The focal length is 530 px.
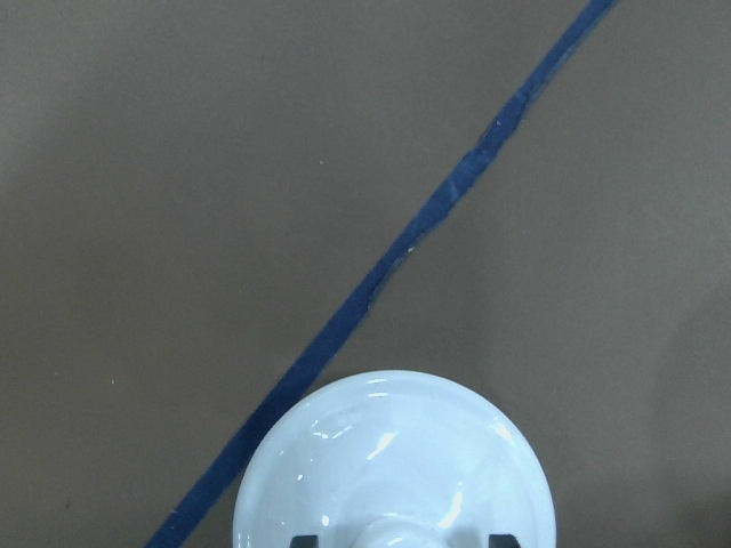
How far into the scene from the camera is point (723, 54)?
0.198 meters

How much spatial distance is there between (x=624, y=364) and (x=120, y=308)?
0.598 ft

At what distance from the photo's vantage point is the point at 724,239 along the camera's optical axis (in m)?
0.194

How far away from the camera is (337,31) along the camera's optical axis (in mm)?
198

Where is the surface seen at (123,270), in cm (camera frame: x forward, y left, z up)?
(19.1, 8.7, 0.2)

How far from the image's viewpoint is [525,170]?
7.67 inches

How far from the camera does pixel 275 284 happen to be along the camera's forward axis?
0.191 meters

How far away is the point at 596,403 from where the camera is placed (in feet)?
0.622

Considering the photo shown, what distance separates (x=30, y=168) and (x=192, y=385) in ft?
0.327

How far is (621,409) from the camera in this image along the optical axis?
0.190 meters

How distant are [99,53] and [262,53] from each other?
60mm

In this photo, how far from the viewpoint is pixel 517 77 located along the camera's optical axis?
197 mm

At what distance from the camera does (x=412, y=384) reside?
0.179 meters

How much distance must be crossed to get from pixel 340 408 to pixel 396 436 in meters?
0.021

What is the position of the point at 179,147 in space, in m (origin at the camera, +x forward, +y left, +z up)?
(0.195, 0.068, 0.047)

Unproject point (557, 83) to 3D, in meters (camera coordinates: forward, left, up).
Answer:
(0.197, -0.072, 0.072)

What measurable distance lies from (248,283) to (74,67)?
10.4 centimetres

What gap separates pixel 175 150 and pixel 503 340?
0.138 meters
